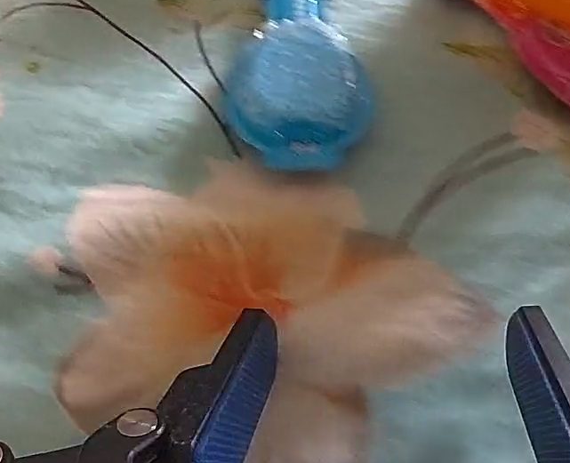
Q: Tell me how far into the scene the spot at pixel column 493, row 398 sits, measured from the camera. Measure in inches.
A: 4.8 in.
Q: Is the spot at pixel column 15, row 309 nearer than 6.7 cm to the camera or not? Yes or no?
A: No.
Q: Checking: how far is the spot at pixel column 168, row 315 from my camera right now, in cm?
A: 13.5 cm.
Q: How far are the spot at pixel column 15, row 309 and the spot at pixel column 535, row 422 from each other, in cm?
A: 12.6 cm.
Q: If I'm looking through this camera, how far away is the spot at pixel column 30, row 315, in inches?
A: 5.2 in.
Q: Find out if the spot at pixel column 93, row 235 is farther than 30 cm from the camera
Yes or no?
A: No.
